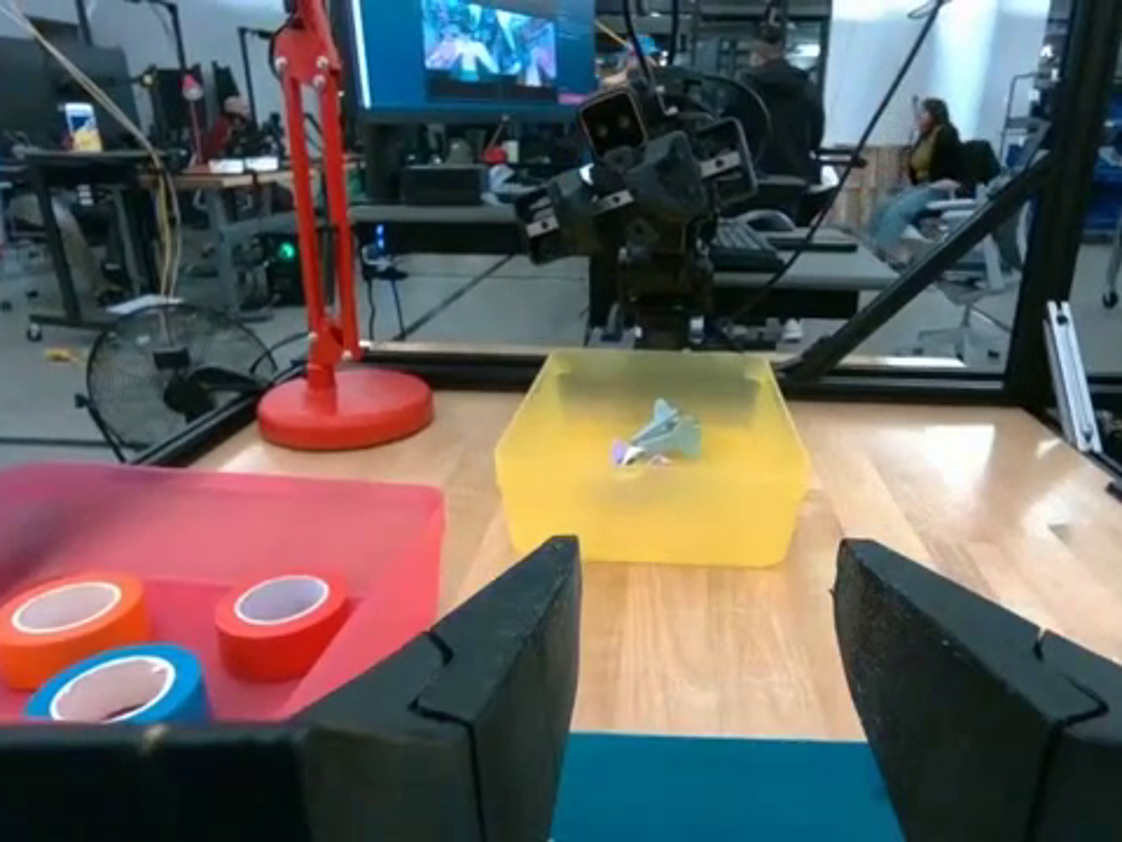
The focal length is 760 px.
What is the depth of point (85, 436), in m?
2.865
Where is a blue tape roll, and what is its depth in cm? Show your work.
Location: (136, 686)
Edges: (39, 688), (203, 681)
Size in the image = sqrt((203 - 39)^2 + (688 - 681)^2) = 164 px
Real size ≈ 6.4 cm
Distance from the camera = focal length * real size / size in the image = 760 * 6.4 / 164 = 29.7 cm
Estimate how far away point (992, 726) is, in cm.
6.7
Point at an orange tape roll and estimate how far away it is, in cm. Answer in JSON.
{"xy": [73, 618], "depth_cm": 36.2}
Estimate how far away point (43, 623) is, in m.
0.355
